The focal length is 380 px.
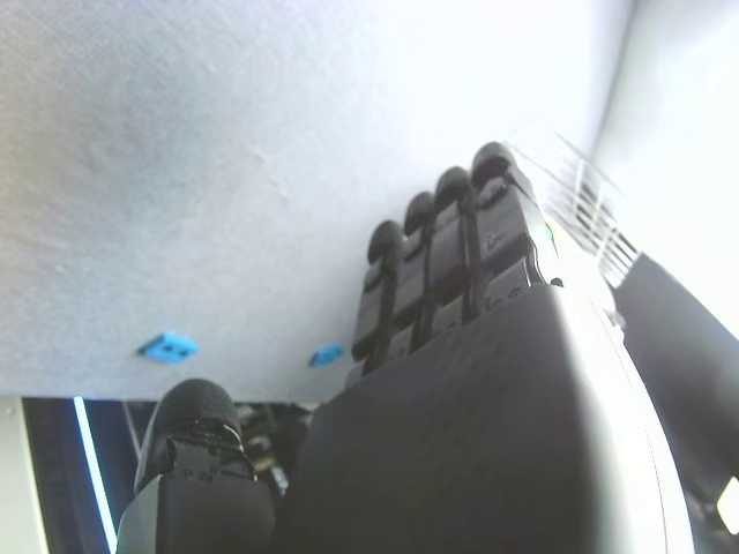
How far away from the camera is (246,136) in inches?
8.96

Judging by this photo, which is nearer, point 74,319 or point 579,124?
point 74,319

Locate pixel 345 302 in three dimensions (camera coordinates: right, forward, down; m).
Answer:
(-0.062, 0.474, 0.010)

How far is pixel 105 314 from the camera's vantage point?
0.28m

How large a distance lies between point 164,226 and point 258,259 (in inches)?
3.27

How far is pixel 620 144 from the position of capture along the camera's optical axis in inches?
18.56

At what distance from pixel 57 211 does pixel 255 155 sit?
0.11 metres

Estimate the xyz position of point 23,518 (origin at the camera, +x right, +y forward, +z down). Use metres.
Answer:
(-0.432, 0.424, 0.261)

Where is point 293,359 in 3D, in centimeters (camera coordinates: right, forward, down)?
(-14.1, 52.8, 9.0)

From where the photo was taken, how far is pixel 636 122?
1.401 ft

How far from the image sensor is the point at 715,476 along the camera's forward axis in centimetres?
51.6

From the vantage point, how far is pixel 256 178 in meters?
0.26

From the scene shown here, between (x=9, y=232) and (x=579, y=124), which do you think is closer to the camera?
(x=9, y=232)

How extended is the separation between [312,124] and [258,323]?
233mm

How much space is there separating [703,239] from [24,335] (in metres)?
0.67

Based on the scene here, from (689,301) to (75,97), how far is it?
0.68m

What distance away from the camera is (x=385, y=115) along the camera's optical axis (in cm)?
27.3

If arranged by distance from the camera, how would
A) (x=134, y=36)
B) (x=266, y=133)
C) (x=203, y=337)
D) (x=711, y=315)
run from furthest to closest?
(x=711, y=315) → (x=203, y=337) → (x=266, y=133) → (x=134, y=36)

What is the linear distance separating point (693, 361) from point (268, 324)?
59.7 centimetres

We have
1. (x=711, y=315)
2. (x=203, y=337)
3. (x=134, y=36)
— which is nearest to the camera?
(x=134, y=36)

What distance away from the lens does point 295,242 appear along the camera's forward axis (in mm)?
330

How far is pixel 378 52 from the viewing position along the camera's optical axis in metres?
0.23
